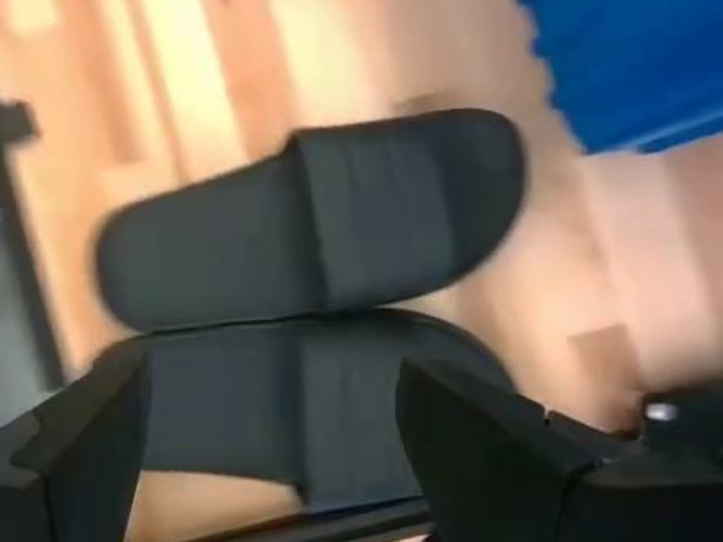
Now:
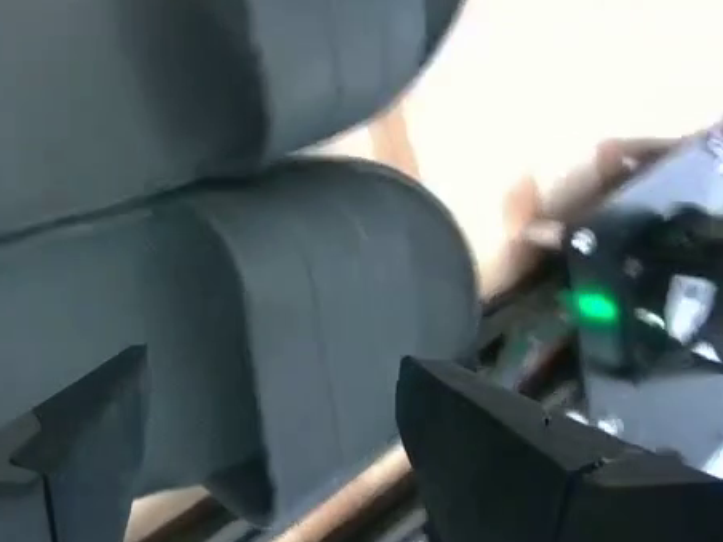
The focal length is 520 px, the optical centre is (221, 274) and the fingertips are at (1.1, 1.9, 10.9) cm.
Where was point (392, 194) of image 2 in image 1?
[436, 335]
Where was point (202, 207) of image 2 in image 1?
[299, 326]
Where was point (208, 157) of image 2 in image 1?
[308, 302]
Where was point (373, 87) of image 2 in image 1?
[400, 278]
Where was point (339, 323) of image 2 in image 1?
[366, 400]
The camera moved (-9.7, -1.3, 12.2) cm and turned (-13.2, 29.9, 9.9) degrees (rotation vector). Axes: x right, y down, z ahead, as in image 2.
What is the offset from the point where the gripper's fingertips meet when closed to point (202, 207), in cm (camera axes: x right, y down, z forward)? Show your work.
Same point in image 1: (299, 326)
Lens distortion: small
Corrected for the turn = (299, 326) rotated by (13.2, -29.9, -9.9) degrees = (15, 213)
Shift in x = 15 - 202 = -187 px
Pixels from centre = 15 - 221 = -206 px
Depth = (focal length * move right - pixels from centre * move ahead) / shift = (520 * (-9.7) - (-206) * 12.2) / (-187) = (-5044 - (-2513.2)) / (-187) = -2530.8 / (-187) = 13.5 cm
Right of the camera = (x - centre x) * depth / focal length = (202 - 221) * 13.5 / 520 = -0.5 cm
Down from the camera = (y - centre y) * depth / focal length = (207 - 274) * 13.5 / 520 = -1.7 cm
From the fingertips = (right, down, depth) - fingertips = (-0.5, -1.7, 13.5) - (1.1, 1.9, 10.9) = (-1.6, -3.6, 2.6) cm
Between the fingers? no
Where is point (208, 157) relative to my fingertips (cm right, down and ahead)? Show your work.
Same point in image 1: (308, 302)
Lens distortion: small
Corrected for the turn = (308, 302) rotated by (13.2, -29.9, -9.9) degrees = (19, 186)
Shift in x = 19 - 208 = -189 px
Pixels from centre = 19 - 221 = -202 px
Depth = (focal length * move right - pixels from centre * move ahead) / shift = (520 * (-9.7) - (-202) * 12.2) / (-189) = (-5044 - (-2464.4)) / (-189) = -2579.6 / (-189) = 13.6 cm
Right of the camera = (x - centre x) * depth / focal length = (208 - 221) * 13.6 / 520 = -0.3 cm
Down from the camera = (y - centre y) * depth / focal length = (157 - 274) * 13.6 / 520 = -3.1 cm
From the fingertips = (right, down, depth) - fingertips = (-0.3, -3.1, 13.6) - (1.1, 1.9, 10.9) = (-1.4, -5.0, 2.7) cm
Between the fingers? no
